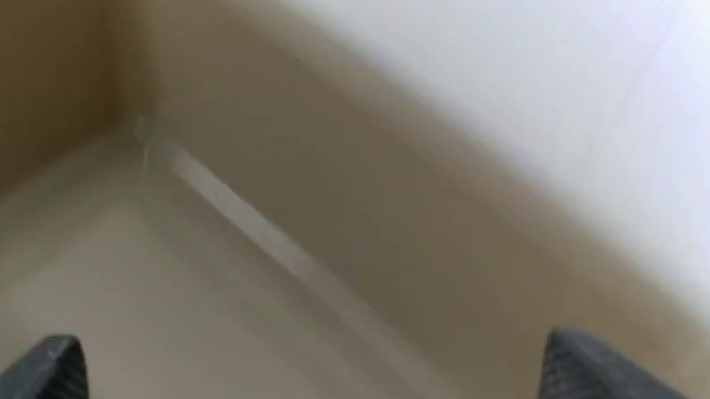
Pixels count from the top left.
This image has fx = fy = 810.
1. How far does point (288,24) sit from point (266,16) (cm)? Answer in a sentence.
Measured point to point, point (266,16) and point (288,24) are 0.9cm apart.
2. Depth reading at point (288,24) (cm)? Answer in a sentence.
Relative to the camera, point (288,24) sits at a depth of 30.8cm.
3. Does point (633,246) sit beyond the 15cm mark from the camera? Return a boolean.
true
